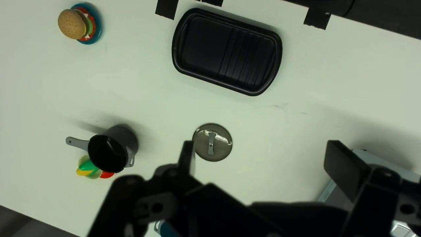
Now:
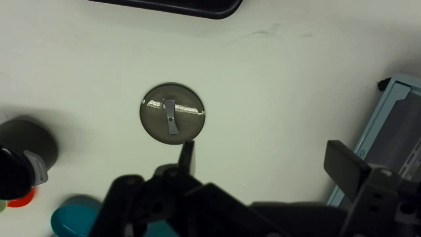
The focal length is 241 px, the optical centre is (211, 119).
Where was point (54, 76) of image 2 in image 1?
[149, 105]
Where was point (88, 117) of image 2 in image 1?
[161, 133]
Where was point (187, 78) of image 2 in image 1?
[226, 123]
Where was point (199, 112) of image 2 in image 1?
[228, 143]
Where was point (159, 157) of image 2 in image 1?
[197, 166]
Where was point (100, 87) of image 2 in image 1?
[173, 117]
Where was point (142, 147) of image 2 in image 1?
hidden
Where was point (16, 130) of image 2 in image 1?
[122, 133]
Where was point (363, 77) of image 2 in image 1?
hidden
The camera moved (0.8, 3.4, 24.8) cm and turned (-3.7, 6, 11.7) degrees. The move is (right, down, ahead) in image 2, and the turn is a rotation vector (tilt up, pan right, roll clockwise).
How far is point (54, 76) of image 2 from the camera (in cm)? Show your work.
Same point in image 1: (149, 105)
Lens distortion: small
With the camera's turn undone = (149, 105) rotated by (3.7, -6, -11.7) degrees = (118, 105)
Parallax in x = 118 - 54 = 64 px
Pixels from centre = 118 - 211 = -93 px
Depth = (focal length * move right - pixels from centre * move ahead) / parallax = (241 * 0.8 - (-93) * 24.8) / 64 = (192.8 - (-2306.4)) / 64 = 2499.2 / 64 = 39.0 cm
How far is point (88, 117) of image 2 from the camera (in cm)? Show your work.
Same point in image 1: (161, 133)
Lens distortion: small
With the camera's turn undone = (161, 133) rotated by (3.7, -6, -11.7) degrees = (137, 130)
Parallax in x = 137 - 88 = 49 px
Pixels from centre = 137 - 211 = -74 px
Depth = (focal length * move right - pixels from centre * move ahead) / parallax = (241 * 0.8 - (-74) * 24.8) / 49 = (192.8 - (-1835.2)) / 49 = 2028 / 49 = 41.4 cm
